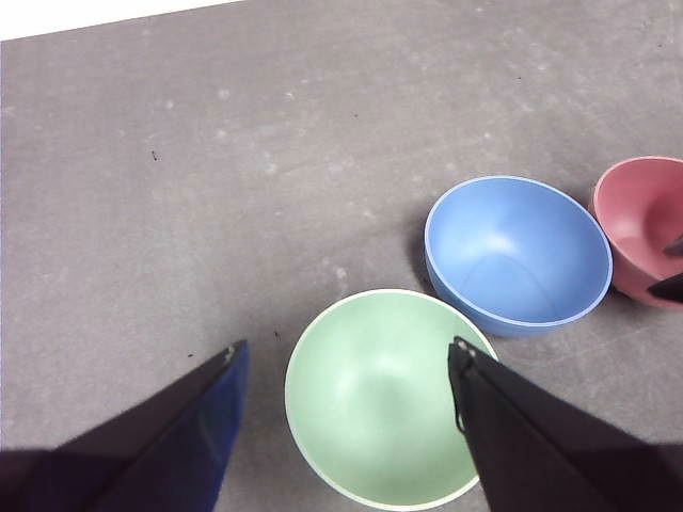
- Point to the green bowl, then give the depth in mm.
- <383, 398>, 384 millimetres
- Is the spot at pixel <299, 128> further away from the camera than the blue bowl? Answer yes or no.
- Yes
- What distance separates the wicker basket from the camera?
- No wicker basket in this image
